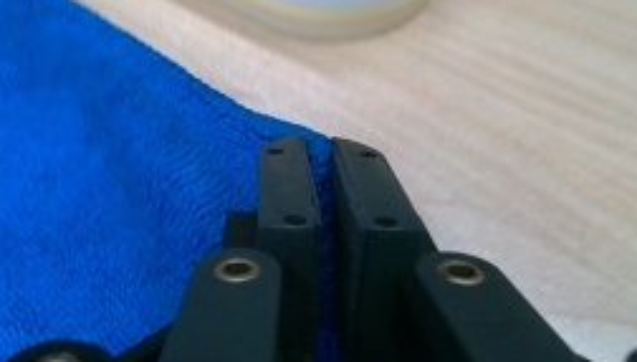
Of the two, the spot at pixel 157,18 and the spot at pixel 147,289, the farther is the spot at pixel 157,18.
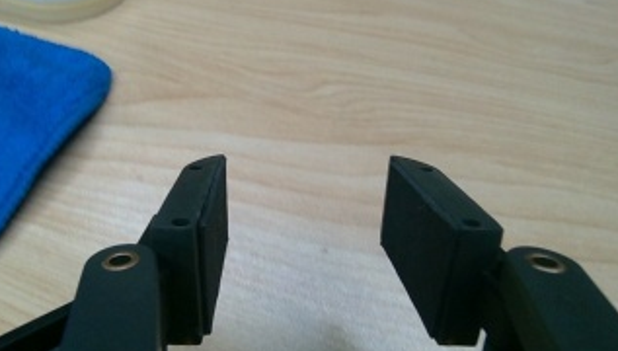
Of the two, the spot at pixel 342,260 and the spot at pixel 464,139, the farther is the spot at pixel 464,139.
